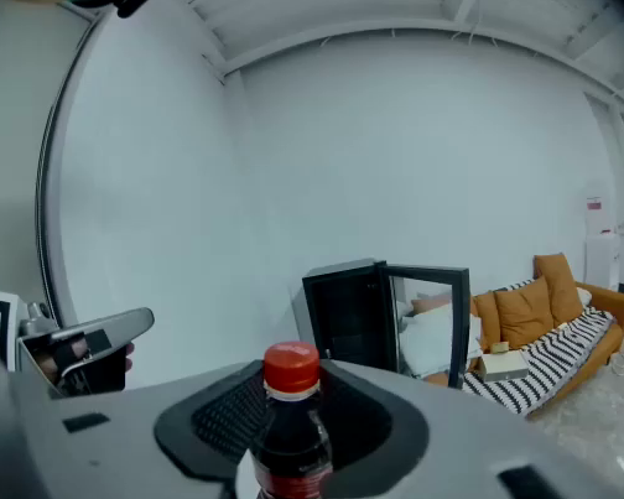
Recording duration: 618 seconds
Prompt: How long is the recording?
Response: 618 seconds

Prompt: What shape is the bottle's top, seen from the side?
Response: It is a short, round cylinder.

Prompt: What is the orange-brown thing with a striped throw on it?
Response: It is a sofa with cushions.

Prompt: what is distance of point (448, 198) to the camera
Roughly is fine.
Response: 106 centimeters

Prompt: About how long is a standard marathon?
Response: A standard marathon is about 42.2 kilometres long.

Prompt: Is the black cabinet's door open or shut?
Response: Open

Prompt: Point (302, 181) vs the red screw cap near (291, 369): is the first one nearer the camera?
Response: no

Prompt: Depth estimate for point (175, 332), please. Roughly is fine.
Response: 49 centimeters

